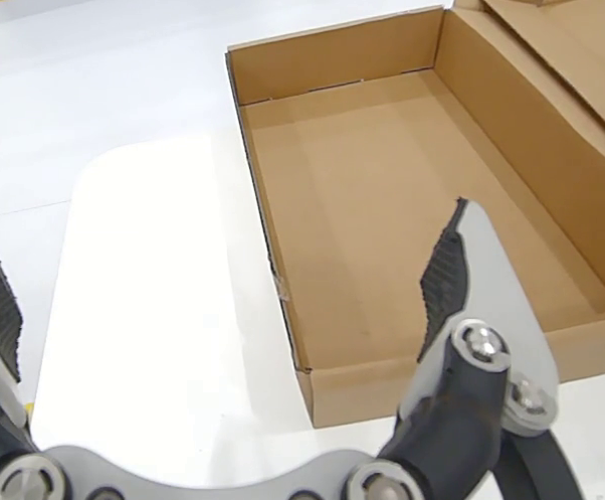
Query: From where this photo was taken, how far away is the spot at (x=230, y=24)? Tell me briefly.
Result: The range from the camera to the spot at (x=230, y=24) is 189.5 cm.
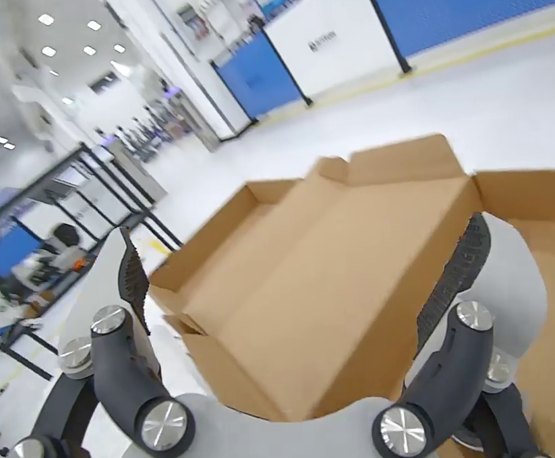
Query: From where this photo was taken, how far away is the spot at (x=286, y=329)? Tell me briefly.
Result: The range from the camera to the spot at (x=286, y=329) is 36.0 cm.
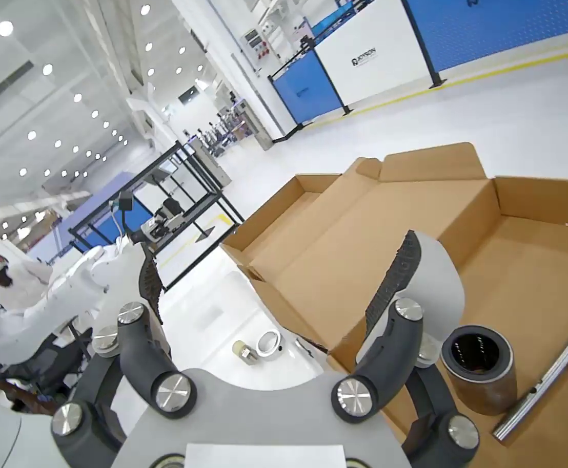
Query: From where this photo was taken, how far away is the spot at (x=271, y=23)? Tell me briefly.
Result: The range from the camera to the spot at (x=271, y=23) is 456.3 cm.
